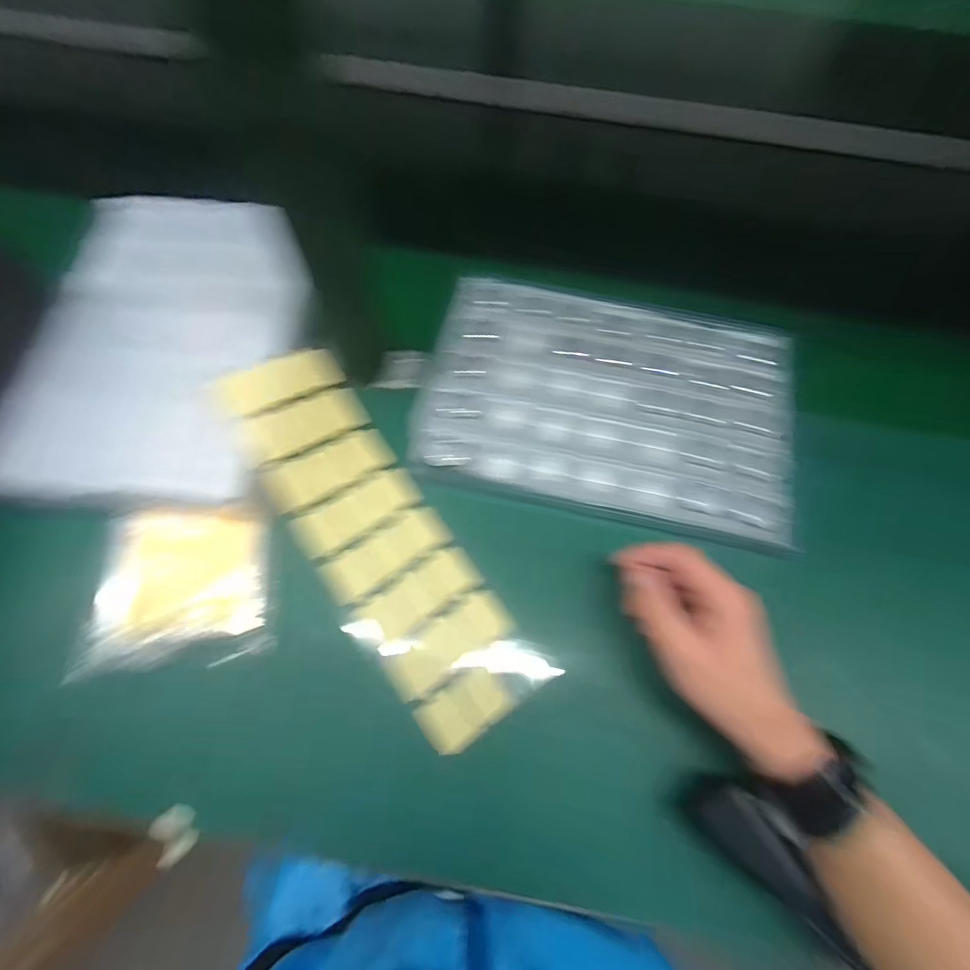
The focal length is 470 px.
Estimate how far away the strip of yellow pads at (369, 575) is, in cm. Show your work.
Opposite edges: (246, 369), (502, 719)
Physical span ≈ 32.9 cm
Apparent span = sqrt((502 - 246)^2 + (719 - 369)^2) = 434 px
Distance from the camera = focal length * physical span / apparent span = 470 * 32.9 / 434 = 35.6 cm
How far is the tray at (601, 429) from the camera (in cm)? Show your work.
Opposite edges: (426, 368), (791, 448)
Physical span ≈ 33.4 cm
Apparent span = sqrt((791 - 426)^2 + (448 - 368)^2) = 374 px
Distance from the camera = focal length * physical span / apparent span = 470 * 33.4 / 374 = 42.0 cm
